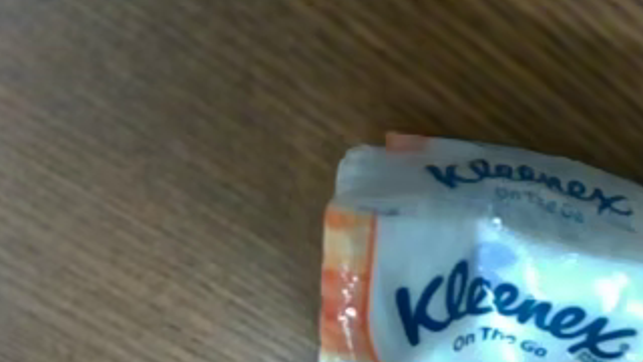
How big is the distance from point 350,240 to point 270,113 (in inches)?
1.22

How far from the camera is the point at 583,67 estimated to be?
8.8 cm

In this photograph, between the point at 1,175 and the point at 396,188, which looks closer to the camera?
the point at 396,188

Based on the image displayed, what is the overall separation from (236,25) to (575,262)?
0.181 feet

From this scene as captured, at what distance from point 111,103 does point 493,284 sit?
2.40 inches

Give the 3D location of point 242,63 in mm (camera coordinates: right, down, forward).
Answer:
(-11, -16, 95)

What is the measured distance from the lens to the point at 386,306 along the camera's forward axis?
0.072m

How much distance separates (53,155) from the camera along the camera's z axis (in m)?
0.104

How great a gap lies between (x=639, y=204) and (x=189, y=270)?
6.9 centimetres

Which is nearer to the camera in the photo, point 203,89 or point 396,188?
point 396,188

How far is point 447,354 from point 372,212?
1.9cm

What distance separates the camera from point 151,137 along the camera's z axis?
100 mm

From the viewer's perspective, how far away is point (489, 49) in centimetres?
8.9

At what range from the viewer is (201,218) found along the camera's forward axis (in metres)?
0.103

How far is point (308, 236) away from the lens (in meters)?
0.102

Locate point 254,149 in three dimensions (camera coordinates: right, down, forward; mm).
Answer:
(-9, -4, 99)

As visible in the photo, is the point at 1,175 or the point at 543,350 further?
the point at 1,175

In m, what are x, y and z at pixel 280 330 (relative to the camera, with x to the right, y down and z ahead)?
(-0.006, 0.025, 0.108)

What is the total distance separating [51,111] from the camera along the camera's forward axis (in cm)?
10.1

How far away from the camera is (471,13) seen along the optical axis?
8.8 cm

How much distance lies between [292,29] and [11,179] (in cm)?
4.9
